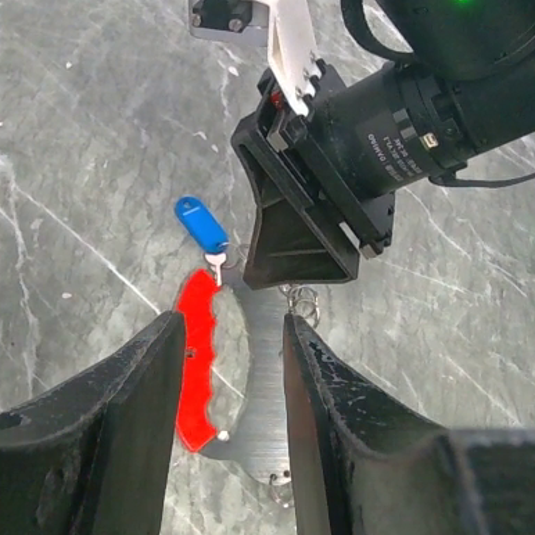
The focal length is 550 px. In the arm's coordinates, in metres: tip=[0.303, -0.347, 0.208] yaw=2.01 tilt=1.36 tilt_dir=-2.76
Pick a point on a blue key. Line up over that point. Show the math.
Blue key: pixel (193, 215)
Where the gripper would land: (175, 444)
Error right in the image ~ 0.000 m
Error up in the image ~ 0.155 m
Image right, in the arm's axes = (cos(yaw), sin(yaw)) = (cos(2.01), sin(2.01)) = (-0.425, 0.905)
Image up, in the arm's axes = (-sin(yaw), cos(yaw)) = (-0.905, -0.425)
Move = error right * image right + error up * image up = 0.000 * (-0.425, 0.905) + 0.155 * (-0.905, -0.425) = (-0.140, -0.066) m
Goal = tip + move = (0.303, -0.347) + (-0.140, -0.066) = (0.163, -0.413) m
Length of the move = sqrt((-0.140)**2 + (-0.066)**2) = 0.155 m
Lined up already (within 0.02 m)? 0.155 >= 0.02, so no
